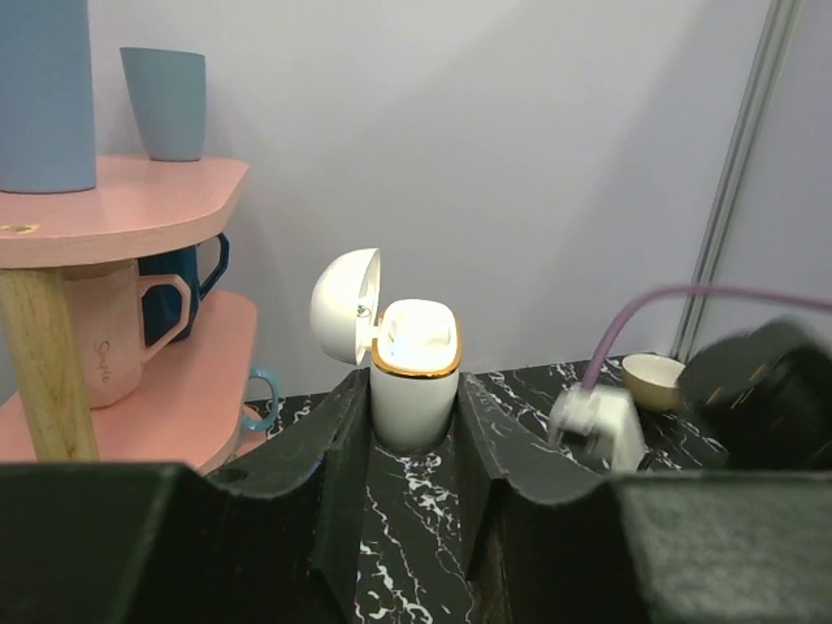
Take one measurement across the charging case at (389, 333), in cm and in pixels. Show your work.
Actual size: about 5.1 cm
Opposite edges: (342, 257), (448, 429)
Size in the image = sqrt((448 - 342)^2 + (429 - 257)^2) = 202 px
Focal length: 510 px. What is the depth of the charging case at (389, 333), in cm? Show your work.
Distance from the camera = focal length * actual size / size in the image = 510 * 5.1 / 202 = 12.9 cm
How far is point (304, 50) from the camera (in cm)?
61.0
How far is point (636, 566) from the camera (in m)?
0.033
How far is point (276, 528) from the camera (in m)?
0.049
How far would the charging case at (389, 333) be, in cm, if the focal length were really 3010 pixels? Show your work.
Distance from the camera = focal length * actual size / size in the image = 3010 * 5.1 / 202 = 76.0 cm
